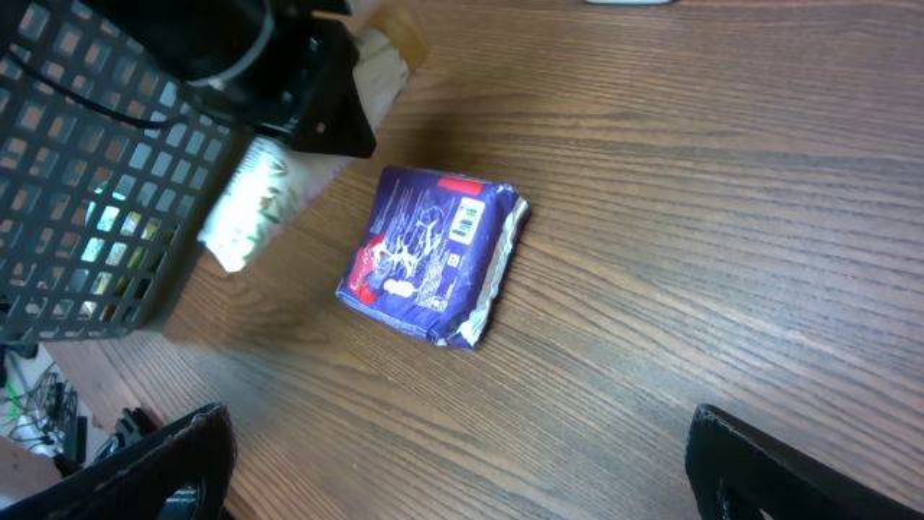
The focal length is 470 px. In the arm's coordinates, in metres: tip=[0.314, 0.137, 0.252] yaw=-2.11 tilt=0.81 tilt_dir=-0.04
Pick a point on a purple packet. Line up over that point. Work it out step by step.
Purple packet: at (448, 218)
Where the gripper would land: (630, 396)
Error right in the picture ≈ -0.113 m
Error up in the picture ≈ 0.128 m
Picture right, in the arm's axes = (cos(yaw), sin(yaw)) = (cos(-2.11), sin(-2.11)) = (-0.513, -0.858)
Picture up, in the arm's axes = (-sin(yaw), cos(yaw)) = (0.858, -0.513)
Move = error right * picture right + error up * picture up = -0.113 * (-0.513, -0.858) + 0.128 * (0.858, -0.513) = (0.168, 0.031) m
New position = tip + move = (0.314, 0.137) + (0.168, 0.031) = (0.482, 0.168) m
Length of the move = sqrt(0.168^2 + 0.031^2) = 0.171 m
Lined up already (within 0.02 m)? 0.171 >= 0.02, so no
